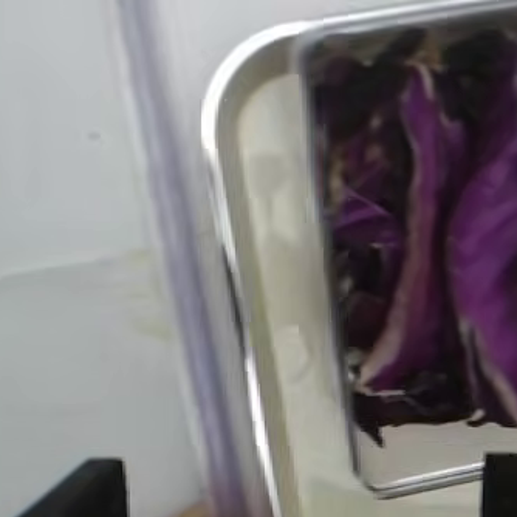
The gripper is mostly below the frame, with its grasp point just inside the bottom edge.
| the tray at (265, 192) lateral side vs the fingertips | Left |
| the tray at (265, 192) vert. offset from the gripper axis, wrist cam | Up by 23mm |
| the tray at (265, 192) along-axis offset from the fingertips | 147mm |
